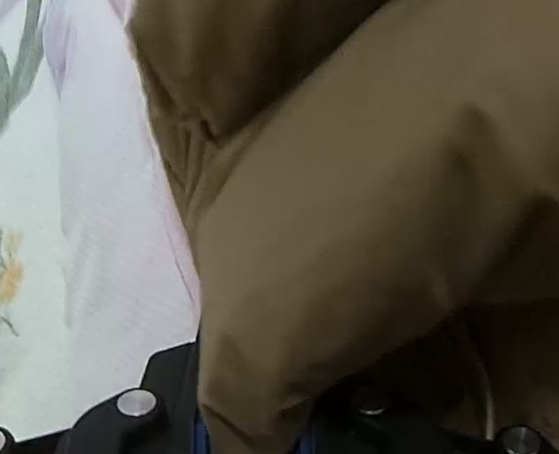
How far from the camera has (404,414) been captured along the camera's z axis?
0.076 meters

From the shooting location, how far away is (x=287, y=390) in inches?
2.77

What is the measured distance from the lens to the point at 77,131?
19.4cm

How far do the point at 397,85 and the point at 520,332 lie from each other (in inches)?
2.61

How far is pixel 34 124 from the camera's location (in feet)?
0.927

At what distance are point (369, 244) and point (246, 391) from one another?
1.18 inches

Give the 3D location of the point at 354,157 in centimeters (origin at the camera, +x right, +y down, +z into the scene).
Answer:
(1.0, -0.9, 6.5)

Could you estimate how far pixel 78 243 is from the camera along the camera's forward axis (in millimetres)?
179

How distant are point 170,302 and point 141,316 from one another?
0.014 metres

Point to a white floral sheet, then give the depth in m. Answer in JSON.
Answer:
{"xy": [28, 75], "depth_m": 0.314}

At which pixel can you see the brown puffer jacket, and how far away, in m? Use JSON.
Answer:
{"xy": [504, 43], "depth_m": 0.053}

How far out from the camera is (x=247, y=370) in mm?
72

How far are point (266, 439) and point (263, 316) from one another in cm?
2.3

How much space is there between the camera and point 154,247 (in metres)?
0.153

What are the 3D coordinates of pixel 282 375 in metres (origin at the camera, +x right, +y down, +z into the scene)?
(0.001, 0.022, 0.069)

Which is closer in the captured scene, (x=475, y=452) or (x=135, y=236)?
(x=475, y=452)

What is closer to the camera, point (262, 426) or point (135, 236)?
point (262, 426)

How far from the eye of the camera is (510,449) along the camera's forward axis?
0.066 meters

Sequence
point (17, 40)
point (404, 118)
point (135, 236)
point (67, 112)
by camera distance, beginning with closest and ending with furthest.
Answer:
point (404, 118) → point (135, 236) → point (67, 112) → point (17, 40)
